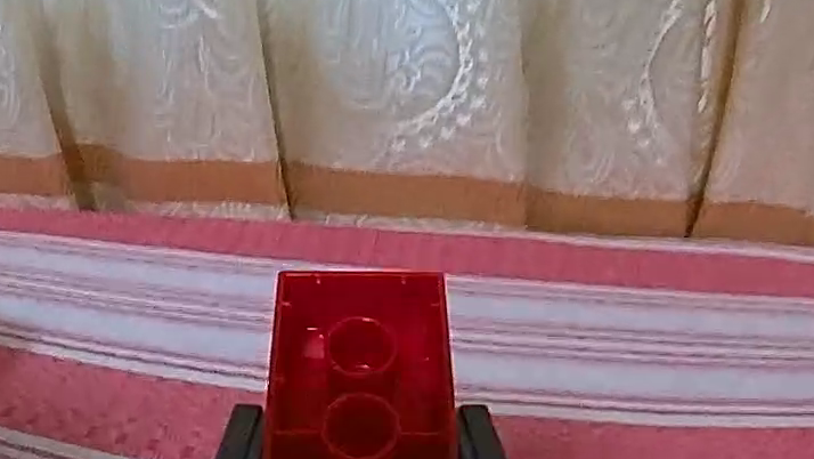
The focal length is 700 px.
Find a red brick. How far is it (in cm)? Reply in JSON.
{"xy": [359, 447], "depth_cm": 10.9}
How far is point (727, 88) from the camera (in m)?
0.38
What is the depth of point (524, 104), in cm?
40.8
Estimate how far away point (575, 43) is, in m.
0.39
